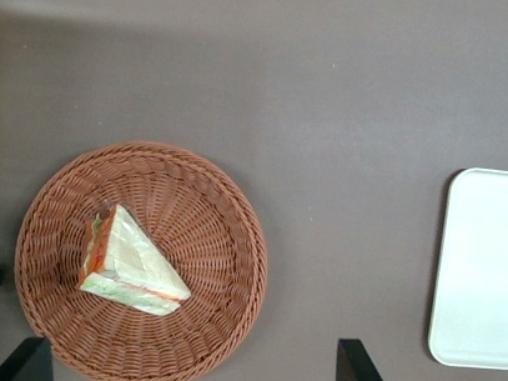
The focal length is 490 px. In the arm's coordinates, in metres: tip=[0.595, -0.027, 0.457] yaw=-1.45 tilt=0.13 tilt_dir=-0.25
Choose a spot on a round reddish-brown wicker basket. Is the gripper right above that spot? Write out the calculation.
Round reddish-brown wicker basket: pixel (199, 217)
Going straight down, the gripper lands at: (206, 217)
Error right in the picture ≈ -0.008 m
Error up in the picture ≈ 0.000 m
Picture right, in the arm's axes = (cos(yaw), sin(yaw)) = (cos(-1.45), sin(-1.45)) = (0.121, -0.993)
Picture up, in the arm's axes = (-sin(yaw), cos(yaw)) = (0.993, 0.121)
Move = error right · picture right + error up · picture up = -0.008 · (0.121, -0.993) + 0.000 · (0.993, 0.121) = (-0.001, 0.008) m
New position = tip + move = (0.595, -0.027) + (-0.001, 0.008) = (0.594, -0.019) m
Length of the move = √((-0.001)² + 0.008²) = 0.008 m
Lined up (within 0.02 m)? 0.008 < 0.02, so yes
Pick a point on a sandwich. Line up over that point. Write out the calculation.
Sandwich: pixel (124, 270)
Going straight down, the gripper lands at: (206, 217)
Error right in the picture ≈ -0.085 m
Error up in the picture ≈ -0.043 m
Picture right, in the arm's axes = (cos(yaw), sin(yaw)) = (cos(-1.45), sin(-1.45)) = (0.121, -0.993)
Picture up, in the arm's axes = (-sin(yaw), cos(yaw)) = (0.993, 0.121)
Move = error right · picture right + error up · picture up = -0.085 · (0.121, -0.993) + (-0.043) · (0.993, 0.121) = (-0.053, 0.079) m
New position = tip + move = (0.595, -0.027) + (-0.053, 0.079) = (0.542, 0.052) m
Length of the move = √((-0.053)² + 0.079²) = 0.095 m
Lined up already (within 0.02 m)? 0.095 ≥ 0.02, so no
